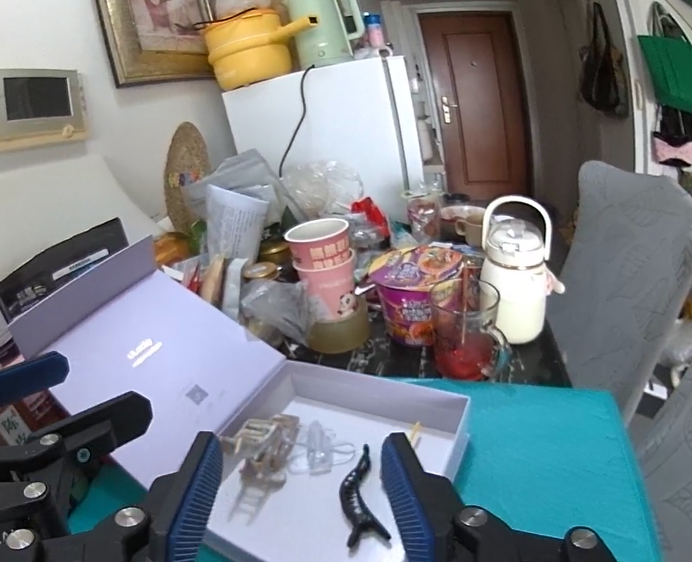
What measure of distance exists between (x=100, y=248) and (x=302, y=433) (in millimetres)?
351

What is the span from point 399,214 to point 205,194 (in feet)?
1.815

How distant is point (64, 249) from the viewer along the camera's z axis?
0.413 m

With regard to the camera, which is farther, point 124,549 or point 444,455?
point 444,455

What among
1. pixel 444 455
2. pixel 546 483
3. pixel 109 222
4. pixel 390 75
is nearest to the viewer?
pixel 546 483

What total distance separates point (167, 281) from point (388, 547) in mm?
414

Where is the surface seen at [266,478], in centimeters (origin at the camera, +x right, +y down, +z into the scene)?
(-7.9, 20.3, 35.7)

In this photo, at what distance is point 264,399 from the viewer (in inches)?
16.32

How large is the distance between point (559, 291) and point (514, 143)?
11.815ft

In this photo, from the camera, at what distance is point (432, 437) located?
14.86 inches

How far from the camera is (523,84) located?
3.100m

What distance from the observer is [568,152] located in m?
2.704

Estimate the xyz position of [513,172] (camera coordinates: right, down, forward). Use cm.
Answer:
(170.7, -113.6, 361.8)

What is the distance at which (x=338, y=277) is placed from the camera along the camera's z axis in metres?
0.528

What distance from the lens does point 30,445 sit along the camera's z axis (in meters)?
0.084

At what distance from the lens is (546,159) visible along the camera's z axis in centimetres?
316.6

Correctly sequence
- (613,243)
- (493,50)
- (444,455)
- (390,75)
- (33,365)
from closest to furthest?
1. (33,365)
2. (444,455)
3. (613,243)
4. (390,75)
5. (493,50)

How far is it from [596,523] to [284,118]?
105.5cm

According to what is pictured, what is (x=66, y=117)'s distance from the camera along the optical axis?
535 millimetres

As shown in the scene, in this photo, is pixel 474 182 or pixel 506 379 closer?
pixel 506 379

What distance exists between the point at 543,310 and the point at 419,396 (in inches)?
9.57

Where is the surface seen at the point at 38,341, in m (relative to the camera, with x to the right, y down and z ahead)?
(-0.341, 0.056, 0.332)

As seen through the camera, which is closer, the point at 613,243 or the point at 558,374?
the point at 558,374
